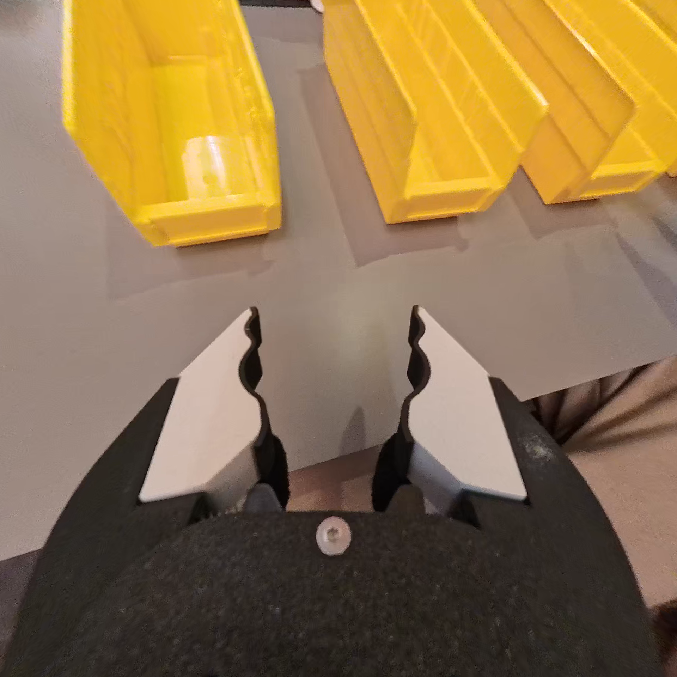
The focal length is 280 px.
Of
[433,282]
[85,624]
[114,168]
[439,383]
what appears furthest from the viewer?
[433,282]

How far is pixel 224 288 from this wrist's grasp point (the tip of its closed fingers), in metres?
0.125

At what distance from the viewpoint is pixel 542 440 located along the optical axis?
71 mm

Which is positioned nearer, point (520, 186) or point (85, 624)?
point (85, 624)

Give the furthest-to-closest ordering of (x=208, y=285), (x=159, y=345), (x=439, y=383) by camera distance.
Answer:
(x=208, y=285), (x=159, y=345), (x=439, y=383)

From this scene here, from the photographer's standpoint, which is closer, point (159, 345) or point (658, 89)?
point (159, 345)

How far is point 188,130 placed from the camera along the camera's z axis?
0.287 m

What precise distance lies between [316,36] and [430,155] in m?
0.249

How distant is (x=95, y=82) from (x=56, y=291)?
0.468 feet

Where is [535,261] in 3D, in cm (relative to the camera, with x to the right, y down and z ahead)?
(19.6, -7.6, 28.3)

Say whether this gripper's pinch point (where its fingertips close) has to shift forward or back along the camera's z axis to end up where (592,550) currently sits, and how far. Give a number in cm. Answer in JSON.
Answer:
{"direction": "back", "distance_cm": 10.1}

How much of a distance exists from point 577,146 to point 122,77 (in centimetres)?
39.7

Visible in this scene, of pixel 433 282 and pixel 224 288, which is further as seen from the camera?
pixel 433 282

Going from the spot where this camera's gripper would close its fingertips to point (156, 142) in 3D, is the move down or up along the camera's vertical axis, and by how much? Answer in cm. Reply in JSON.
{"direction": "up", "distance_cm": 16.8}

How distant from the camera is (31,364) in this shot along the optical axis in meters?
0.194

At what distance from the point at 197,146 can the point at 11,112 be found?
17.2cm

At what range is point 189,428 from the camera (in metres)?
0.073

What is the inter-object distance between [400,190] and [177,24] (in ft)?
1.032

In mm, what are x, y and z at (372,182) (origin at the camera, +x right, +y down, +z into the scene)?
(34, -154, 280)

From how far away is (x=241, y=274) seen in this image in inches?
9.37

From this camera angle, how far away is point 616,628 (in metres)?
0.043

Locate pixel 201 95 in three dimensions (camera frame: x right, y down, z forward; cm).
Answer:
(-14.8, -26.4, 30.8)

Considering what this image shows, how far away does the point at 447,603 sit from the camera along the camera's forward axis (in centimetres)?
4.2

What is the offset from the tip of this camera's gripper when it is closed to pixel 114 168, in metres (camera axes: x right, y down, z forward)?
(-0.138, -0.090, 0.022)

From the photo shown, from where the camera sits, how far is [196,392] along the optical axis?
84 mm

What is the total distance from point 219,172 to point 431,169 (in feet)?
0.722

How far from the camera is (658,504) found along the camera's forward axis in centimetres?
25.0
